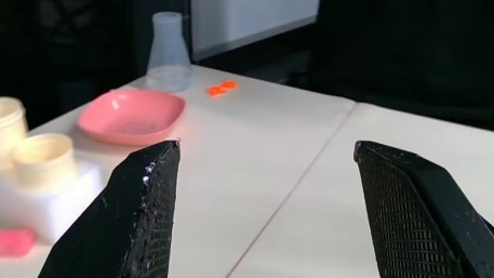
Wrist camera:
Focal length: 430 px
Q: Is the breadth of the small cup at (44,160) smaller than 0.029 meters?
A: No
